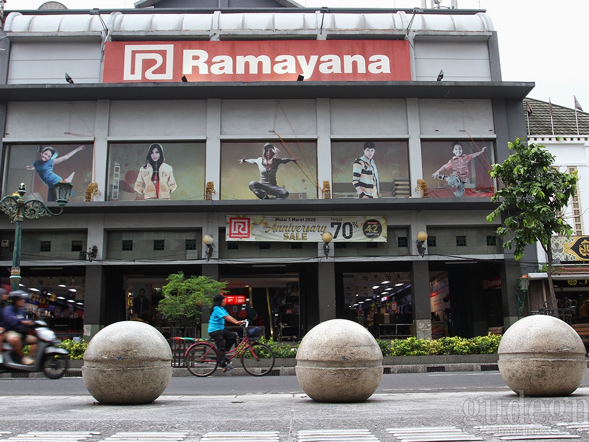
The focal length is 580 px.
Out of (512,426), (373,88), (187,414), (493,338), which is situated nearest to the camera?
(512,426)

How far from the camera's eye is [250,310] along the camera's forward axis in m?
27.9

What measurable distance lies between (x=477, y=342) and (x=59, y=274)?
1993 cm

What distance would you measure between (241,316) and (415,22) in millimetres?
17617

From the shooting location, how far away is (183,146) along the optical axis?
27.9 m

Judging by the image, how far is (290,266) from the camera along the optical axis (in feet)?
96.7

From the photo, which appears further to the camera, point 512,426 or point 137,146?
point 137,146

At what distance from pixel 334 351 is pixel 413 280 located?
1903 centimetres

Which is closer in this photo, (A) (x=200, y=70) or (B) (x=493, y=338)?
(B) (x=493, y=338)

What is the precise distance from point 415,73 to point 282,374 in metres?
17.7

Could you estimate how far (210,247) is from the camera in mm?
26430

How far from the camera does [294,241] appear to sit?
1054 inches

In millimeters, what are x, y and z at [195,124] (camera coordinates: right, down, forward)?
(-4740, -4622, 27893)

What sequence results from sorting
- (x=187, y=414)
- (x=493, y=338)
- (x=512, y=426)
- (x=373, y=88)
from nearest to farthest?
(x=512, y=426)
(x=187, y=414)
(x=493, y=338)
(x=373, y=88)

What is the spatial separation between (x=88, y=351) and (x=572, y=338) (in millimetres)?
6954

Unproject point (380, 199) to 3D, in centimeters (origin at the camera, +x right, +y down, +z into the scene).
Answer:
(383, -95, 2596)

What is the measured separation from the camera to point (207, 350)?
552 inches

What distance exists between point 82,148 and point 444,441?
84.5 feet

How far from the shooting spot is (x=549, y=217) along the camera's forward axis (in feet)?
67.1

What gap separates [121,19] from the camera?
2929cm

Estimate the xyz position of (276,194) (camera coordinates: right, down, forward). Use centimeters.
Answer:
(-85, -123, 2721)

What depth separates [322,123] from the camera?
27785 millimetres

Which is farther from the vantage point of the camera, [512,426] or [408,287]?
[408,287]
